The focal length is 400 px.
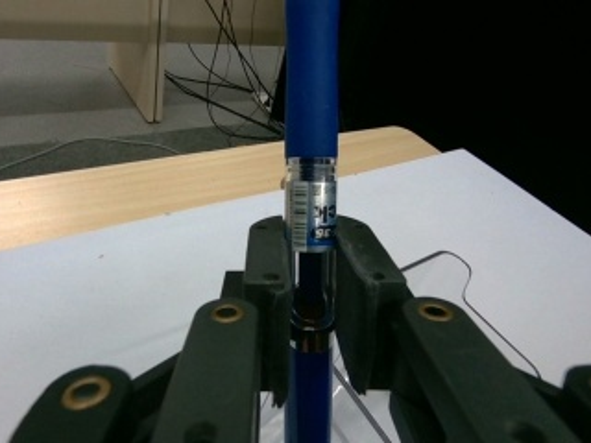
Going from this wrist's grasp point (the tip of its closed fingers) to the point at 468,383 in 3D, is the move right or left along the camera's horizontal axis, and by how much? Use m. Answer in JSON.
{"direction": "right", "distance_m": 0.020}

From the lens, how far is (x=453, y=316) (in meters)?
0.071

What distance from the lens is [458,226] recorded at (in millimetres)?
391

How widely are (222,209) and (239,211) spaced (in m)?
0.014

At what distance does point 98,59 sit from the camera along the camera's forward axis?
195.2cm

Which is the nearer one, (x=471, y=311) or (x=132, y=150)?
(x=471, y=311)

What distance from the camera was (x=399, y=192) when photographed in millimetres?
408

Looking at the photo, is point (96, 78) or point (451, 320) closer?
point (451, 320)

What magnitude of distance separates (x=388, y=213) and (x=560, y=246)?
183mm

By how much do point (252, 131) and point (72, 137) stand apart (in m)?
0.735

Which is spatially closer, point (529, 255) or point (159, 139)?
point (529, 255)

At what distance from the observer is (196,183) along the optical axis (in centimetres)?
36.8

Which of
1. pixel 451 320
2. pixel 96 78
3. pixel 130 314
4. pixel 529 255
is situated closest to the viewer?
pixel 451 320

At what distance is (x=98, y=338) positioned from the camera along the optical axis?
0.696 feet

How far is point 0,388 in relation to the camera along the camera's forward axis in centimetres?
18.1

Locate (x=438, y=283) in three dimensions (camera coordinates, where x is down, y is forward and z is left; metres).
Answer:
(0.049, 0.321, -0.112)

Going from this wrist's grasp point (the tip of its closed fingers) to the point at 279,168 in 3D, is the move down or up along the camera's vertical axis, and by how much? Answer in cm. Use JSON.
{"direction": "up", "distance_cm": 6.3}

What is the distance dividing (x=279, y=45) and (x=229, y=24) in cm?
25.5

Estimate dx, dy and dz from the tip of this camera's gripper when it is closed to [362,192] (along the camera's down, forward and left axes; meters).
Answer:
(-0.035, 0.277, -0.061)

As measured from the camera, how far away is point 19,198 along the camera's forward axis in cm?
29.7

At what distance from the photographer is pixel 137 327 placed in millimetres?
223

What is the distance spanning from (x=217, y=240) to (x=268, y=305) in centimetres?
22.3

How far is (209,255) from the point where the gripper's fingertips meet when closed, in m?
0.178

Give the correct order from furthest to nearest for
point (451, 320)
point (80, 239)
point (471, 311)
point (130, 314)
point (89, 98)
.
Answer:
point (89, 98) → point (471, 311) → point (80, 239) → point (130, 314) → point (451, 320)

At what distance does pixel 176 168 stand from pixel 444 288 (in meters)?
0.258

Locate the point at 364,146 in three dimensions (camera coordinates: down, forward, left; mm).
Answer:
(-94, 508, -86)

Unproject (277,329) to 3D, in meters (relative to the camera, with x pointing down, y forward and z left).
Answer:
(0.020, 0.075, 0.003)
